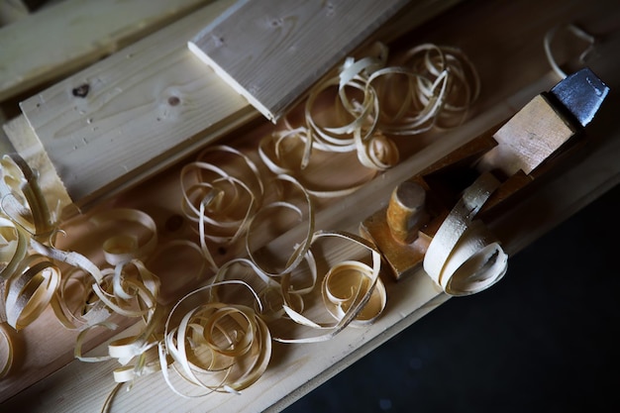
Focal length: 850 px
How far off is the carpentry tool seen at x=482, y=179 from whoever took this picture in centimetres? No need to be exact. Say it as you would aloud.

sixty-five centimetres

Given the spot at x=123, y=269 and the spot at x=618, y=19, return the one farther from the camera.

the spot at x=618, y=19

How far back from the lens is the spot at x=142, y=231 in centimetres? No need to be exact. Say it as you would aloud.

seventy-two centimetres

